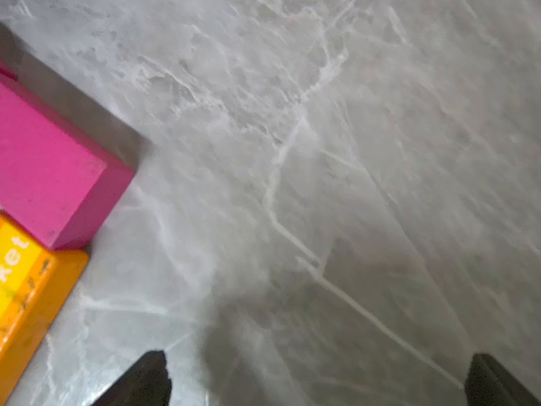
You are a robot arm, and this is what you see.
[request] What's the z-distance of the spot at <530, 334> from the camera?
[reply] Depth: 98 mm.
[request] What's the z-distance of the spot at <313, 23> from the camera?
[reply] Depth: 120 mm.
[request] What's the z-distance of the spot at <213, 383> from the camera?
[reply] Depth: 116 mm.
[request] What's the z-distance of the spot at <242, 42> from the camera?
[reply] Depth: 125 mm.
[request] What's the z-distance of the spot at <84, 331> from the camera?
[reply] Depth: 127 mm.
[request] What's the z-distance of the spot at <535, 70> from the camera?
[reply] Depth: 103 mm.
